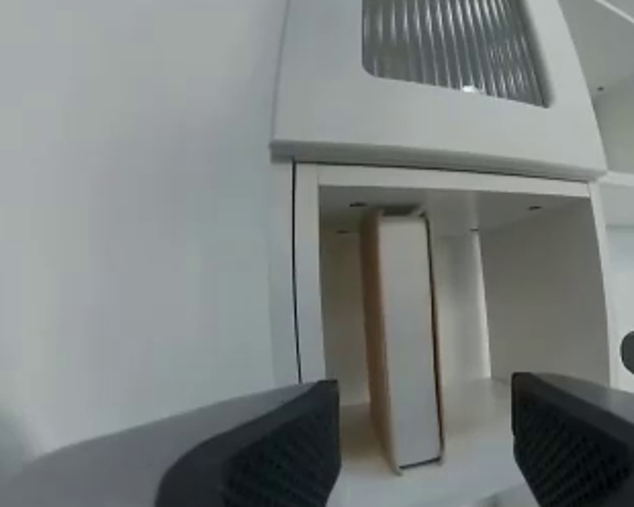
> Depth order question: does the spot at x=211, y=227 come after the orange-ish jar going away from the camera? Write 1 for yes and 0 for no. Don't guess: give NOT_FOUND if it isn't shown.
NOT_FOUND
